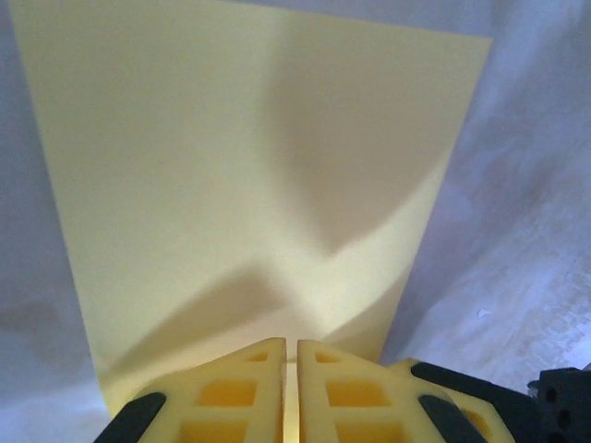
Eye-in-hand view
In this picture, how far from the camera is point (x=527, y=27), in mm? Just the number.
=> 118
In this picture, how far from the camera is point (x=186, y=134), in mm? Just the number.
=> 73
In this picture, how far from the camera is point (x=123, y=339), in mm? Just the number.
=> 84
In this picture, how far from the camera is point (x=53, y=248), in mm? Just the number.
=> 68
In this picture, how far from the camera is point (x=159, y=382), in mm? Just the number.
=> 68
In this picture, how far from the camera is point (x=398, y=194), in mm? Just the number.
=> 117
